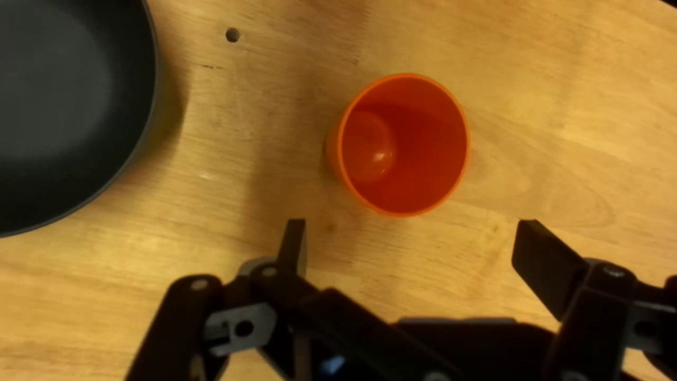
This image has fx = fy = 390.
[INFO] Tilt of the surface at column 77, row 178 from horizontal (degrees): 63
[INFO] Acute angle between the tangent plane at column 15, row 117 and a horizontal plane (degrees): 0
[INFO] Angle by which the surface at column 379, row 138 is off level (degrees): 1
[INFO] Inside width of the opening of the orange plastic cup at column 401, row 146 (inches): 2.8
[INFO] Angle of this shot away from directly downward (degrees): 14
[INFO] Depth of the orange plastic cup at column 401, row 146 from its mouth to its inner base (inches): 3.5
